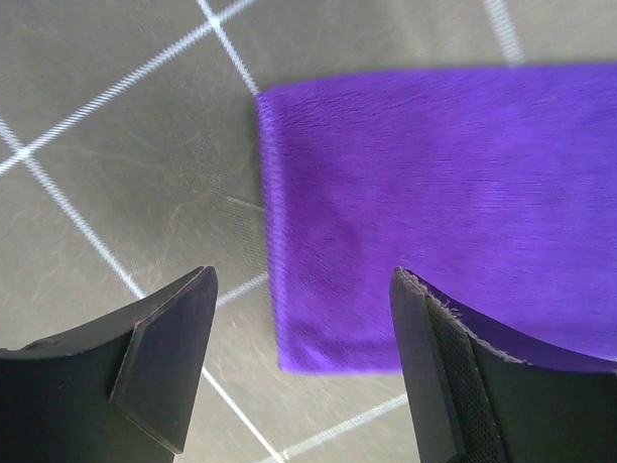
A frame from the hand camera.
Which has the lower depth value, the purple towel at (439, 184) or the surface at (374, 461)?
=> purple towel at (439, 184)
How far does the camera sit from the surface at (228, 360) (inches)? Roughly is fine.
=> 9
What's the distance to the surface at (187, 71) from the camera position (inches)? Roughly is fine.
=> 7
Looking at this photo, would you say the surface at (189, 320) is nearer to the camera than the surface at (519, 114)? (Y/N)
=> Y
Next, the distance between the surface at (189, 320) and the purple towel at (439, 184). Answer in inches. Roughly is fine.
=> 5
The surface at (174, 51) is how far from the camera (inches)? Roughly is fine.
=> 7
